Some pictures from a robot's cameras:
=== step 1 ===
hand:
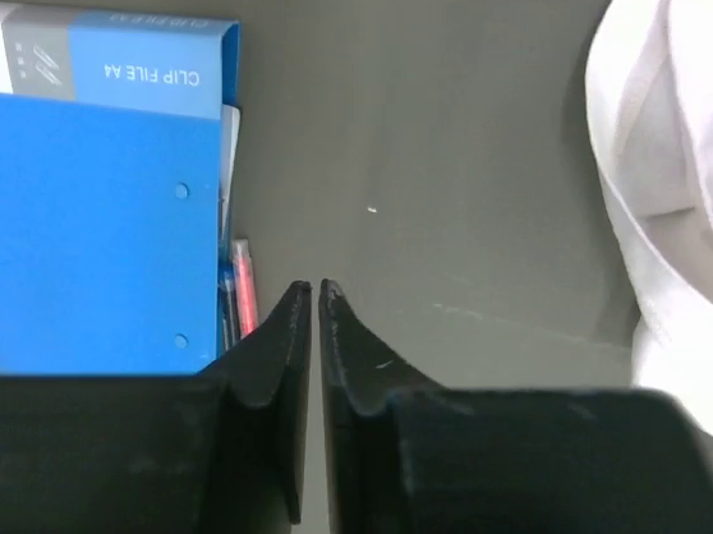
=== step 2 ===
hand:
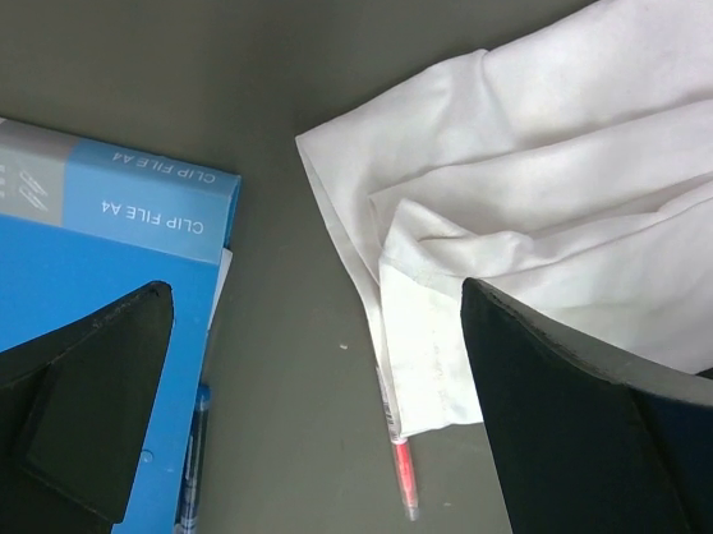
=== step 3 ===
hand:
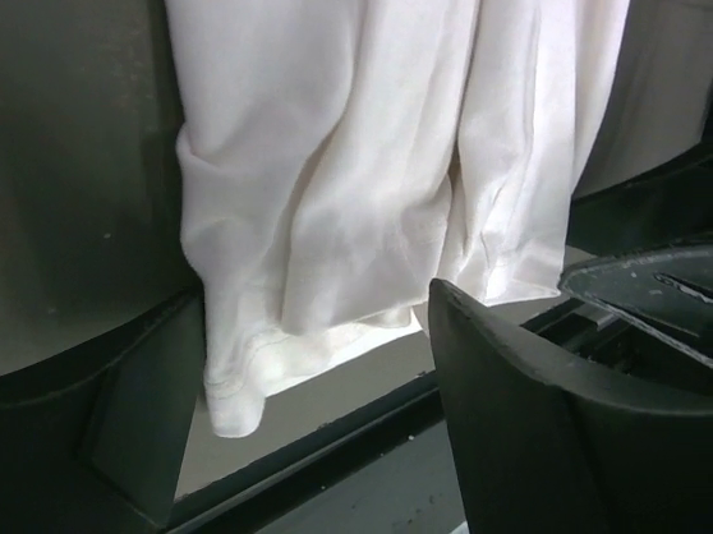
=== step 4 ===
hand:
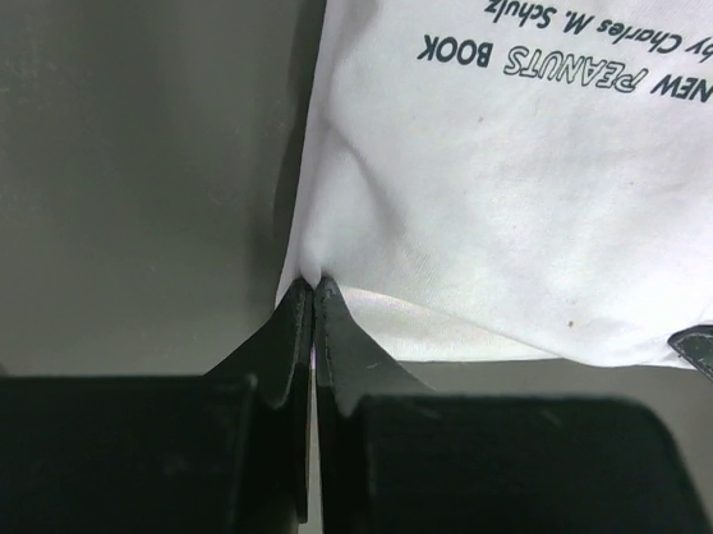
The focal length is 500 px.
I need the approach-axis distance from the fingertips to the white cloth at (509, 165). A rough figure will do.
2 centimetres from the fingertips.
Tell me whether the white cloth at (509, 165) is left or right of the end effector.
I'd say right.
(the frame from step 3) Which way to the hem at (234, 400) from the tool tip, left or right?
Pretty sure it's left.
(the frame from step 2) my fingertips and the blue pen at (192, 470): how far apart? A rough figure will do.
Around 21 centimetres to the blue pen at (192, 470).
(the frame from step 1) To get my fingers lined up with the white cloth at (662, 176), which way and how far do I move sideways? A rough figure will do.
14 centimetres right or so.
